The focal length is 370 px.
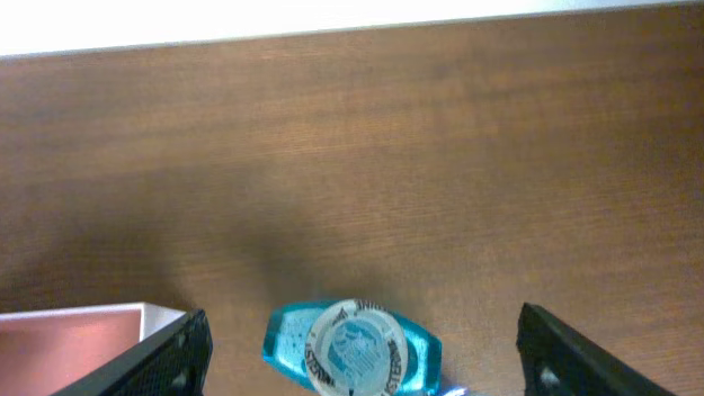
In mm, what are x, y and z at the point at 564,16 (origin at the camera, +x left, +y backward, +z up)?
(-241, -409, 206)

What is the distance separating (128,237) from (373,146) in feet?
0.722

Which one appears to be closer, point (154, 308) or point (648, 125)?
point (154, 308)

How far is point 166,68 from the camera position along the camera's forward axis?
0.363 m

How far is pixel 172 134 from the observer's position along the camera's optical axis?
13.14 inches

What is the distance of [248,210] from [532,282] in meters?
0.239

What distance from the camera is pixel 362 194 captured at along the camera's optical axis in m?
0.317

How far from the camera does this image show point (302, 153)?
13.00 inches

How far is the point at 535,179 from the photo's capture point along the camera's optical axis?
328 millimetres

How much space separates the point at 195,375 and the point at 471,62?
1.246 feet

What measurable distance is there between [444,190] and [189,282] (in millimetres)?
223

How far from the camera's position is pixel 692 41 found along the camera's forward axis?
40.0 cm

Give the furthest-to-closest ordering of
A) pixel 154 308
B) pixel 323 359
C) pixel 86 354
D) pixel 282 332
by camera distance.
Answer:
pixel 86 354 > pixel 154 308 > pixel 282 332 > pixel 323 359

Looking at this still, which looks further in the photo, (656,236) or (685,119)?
(685,119)

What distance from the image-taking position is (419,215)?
31.1 cm

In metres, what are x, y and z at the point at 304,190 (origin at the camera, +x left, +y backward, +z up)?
(0.041, -0.316, 0.006)

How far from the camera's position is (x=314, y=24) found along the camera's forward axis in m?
0.383

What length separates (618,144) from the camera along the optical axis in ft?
1.131

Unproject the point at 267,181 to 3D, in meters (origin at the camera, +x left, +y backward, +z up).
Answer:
(0.073, -0.318, 0.014)

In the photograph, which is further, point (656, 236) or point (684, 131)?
point (684, 131)

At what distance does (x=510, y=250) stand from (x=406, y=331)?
0.189 meters

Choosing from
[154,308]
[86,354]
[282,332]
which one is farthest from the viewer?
[86,354]

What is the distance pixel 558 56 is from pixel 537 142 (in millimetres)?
115
